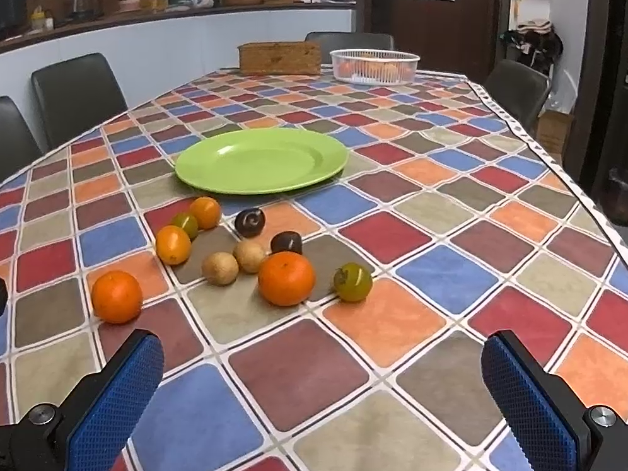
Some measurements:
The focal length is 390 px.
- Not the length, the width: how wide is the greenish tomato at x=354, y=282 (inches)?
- 1.1 in
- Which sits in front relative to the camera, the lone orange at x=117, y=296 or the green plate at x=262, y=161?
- the lone orange
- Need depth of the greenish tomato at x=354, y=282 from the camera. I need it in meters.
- 0.274 m
